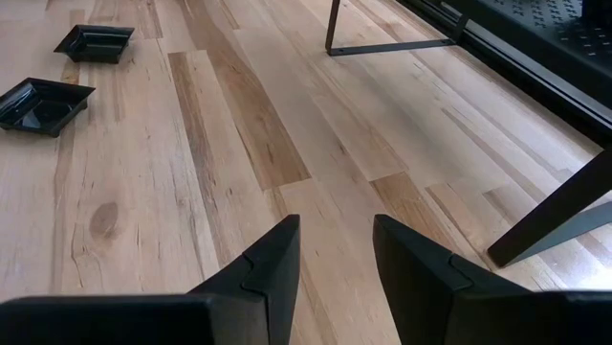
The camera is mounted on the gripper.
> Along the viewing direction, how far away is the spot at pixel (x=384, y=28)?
47.9 cm
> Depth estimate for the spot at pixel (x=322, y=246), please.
21.7 cm
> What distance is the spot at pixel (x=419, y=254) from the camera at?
7.4 cm
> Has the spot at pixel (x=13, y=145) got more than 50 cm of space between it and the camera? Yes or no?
No
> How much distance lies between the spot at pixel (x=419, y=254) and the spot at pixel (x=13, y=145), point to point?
31.9 cm
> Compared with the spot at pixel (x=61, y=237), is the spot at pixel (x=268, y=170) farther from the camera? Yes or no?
Yes
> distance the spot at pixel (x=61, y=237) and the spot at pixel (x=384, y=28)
47.4 cm
